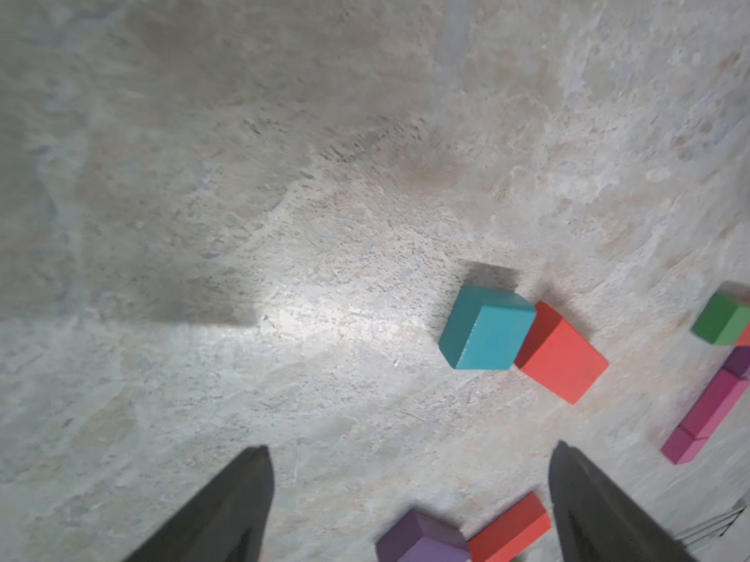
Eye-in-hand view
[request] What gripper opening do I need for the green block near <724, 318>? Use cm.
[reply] Close to 3.2cm.
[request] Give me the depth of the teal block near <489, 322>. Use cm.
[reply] Looks like 13.6cm.
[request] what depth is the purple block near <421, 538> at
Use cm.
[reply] I'd say 18.8cm.
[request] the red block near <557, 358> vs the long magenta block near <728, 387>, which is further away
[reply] The long magenta block is the farther one.
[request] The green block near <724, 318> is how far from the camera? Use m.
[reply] 0.231m or so.
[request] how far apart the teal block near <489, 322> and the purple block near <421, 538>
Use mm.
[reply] I get 128mm.
